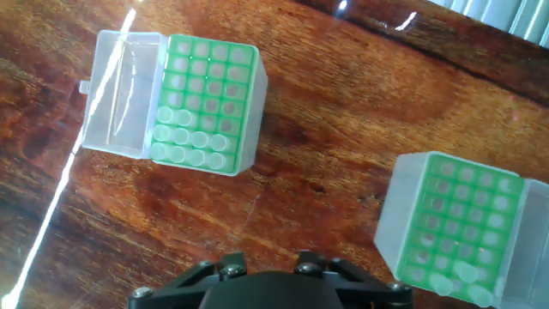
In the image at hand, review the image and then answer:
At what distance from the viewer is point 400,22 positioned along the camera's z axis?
48.8 cm

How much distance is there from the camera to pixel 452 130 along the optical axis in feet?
1.593

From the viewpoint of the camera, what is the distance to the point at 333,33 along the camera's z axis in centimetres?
49.3

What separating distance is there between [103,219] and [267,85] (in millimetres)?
278

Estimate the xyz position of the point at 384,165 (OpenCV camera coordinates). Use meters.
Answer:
(0.137, 0.018, 0.492)

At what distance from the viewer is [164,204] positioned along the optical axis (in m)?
0.508

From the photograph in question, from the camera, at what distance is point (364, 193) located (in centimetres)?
49.3

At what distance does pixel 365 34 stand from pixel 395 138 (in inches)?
5.36

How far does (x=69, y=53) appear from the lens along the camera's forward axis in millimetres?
513

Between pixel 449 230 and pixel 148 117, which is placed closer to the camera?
pixel 449 230

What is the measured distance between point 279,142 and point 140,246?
22.8cm

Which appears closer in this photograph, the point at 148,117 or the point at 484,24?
the point at 148,117

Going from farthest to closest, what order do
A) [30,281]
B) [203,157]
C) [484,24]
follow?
[30,281]
[484,24]
[203,157]

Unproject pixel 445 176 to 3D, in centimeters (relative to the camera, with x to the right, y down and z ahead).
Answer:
(15.5, 2.3, 35.8)

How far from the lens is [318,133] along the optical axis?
1.627 ft

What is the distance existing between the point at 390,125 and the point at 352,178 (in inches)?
3.24

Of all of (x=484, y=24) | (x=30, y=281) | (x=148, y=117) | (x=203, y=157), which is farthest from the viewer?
(x=30, y=281)

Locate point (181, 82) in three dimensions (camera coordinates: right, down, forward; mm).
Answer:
(-90, -64, 366)

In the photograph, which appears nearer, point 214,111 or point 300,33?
point 214,111

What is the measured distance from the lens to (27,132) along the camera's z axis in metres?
0.518

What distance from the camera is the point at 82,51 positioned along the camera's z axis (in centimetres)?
51.2

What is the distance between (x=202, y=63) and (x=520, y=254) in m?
0.426

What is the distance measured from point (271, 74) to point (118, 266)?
321mm
